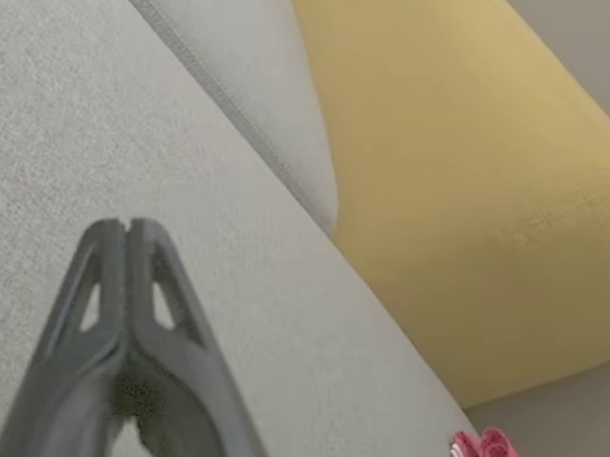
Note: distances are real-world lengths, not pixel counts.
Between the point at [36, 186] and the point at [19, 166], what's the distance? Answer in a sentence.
I'd say 11 mm.
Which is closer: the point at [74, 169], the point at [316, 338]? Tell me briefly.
The point at [74, 169], by the look of it.
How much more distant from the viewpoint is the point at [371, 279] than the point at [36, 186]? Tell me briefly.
Roughly 630 mm.
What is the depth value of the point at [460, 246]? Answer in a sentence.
It's 879 mm away.
